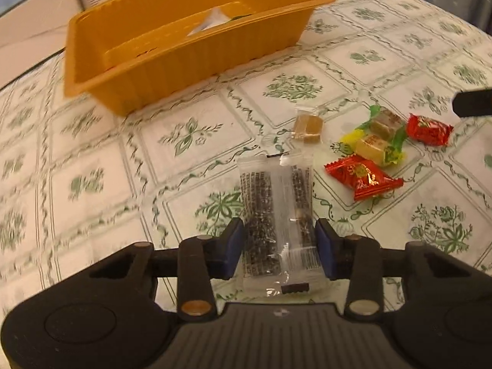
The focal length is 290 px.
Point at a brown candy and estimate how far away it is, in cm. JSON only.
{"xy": [307, 128], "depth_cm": 21.3}
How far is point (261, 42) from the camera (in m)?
0.27
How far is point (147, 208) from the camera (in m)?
0.18
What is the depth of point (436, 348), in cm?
4.2
